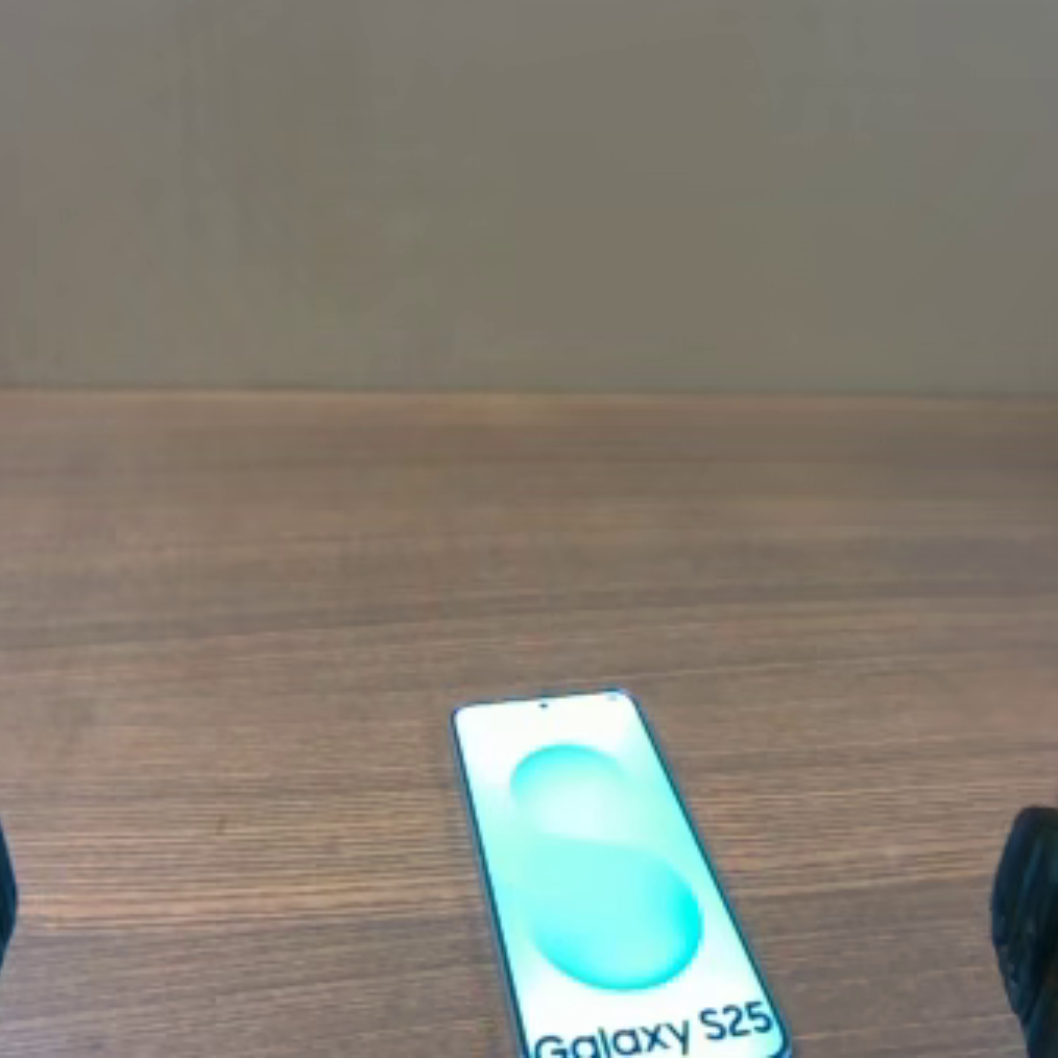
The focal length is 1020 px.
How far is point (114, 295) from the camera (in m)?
0.570
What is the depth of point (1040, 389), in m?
0.691
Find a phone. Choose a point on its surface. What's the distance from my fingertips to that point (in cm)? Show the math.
Where the fingertips would meet: at (508, 856), depth ~ 9.5 cm
Phone: at (630, 968), depth ~ 27.7 cm
Ahead = object depth - fingertip depth = 27.7 - 9.5 = 18.2 cm
Right of the fingertips ~ 3.2 cm
Down from the fingertips ~ 9.5 cm
Total distance = sqrt(ahead**2 + right**2 + down**2) = sqrt(18.2**2 + 3.2**2 + 9.5**2) = 20.8 cm
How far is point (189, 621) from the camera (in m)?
0.410
